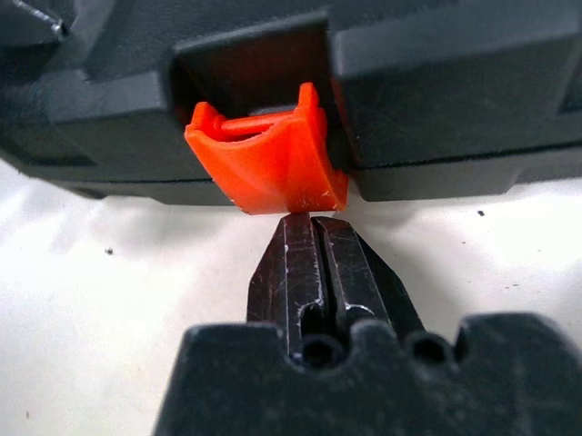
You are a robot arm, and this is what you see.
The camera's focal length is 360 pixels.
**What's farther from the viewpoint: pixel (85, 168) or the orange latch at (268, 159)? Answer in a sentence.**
Of pixel (85, 168) and the orange latch at (268, 159), the one farther from the camera is pixel (85, 168).

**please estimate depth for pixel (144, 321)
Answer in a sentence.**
Seen from the camera, pixel (144, 321) lies at a depth of 12 cm.

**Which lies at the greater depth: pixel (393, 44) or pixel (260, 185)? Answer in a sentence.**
Of pixel (393, 44) and pixel (260, 185), the more distant from the viewpoint is pixel (260, 185).

